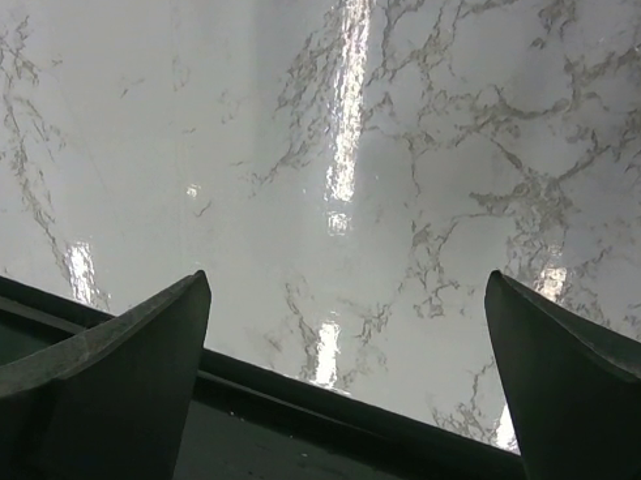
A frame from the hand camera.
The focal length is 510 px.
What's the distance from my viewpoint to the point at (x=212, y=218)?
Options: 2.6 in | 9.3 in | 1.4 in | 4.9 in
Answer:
9.3 in
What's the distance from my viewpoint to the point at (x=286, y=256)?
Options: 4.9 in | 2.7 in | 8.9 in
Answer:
8.9 in
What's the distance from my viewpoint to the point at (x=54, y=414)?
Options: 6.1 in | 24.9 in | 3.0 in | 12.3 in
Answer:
3.0 in
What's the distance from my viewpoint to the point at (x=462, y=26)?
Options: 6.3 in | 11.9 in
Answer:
6.3 in
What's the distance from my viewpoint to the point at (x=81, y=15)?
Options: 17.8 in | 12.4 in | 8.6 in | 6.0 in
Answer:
8.6 in
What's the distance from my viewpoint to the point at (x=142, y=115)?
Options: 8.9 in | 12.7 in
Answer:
8.9 in
